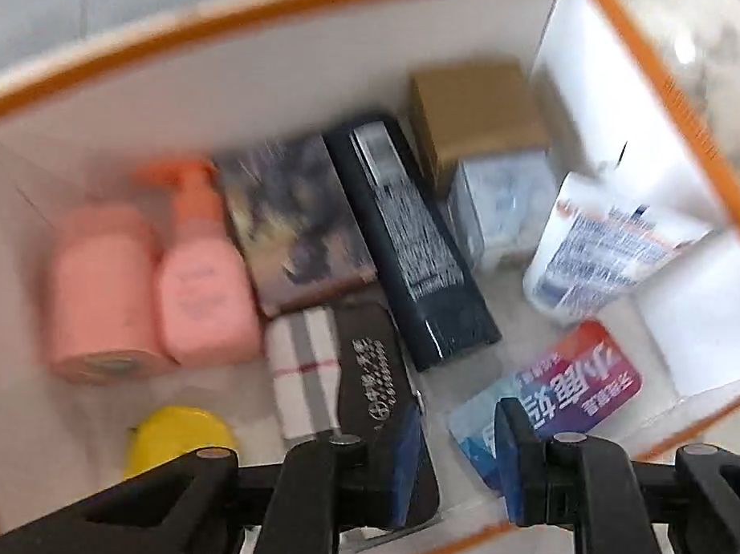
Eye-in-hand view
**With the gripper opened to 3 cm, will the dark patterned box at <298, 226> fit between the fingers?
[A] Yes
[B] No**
B

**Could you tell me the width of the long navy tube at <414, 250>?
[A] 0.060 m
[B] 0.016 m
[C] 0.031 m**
C

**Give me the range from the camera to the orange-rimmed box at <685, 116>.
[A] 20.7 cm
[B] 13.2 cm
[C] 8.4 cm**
A

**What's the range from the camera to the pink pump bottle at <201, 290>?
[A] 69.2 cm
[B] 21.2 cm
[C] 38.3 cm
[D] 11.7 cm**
B

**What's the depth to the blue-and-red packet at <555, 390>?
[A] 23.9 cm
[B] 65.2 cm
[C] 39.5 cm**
A

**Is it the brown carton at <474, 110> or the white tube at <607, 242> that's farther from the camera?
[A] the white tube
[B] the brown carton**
B

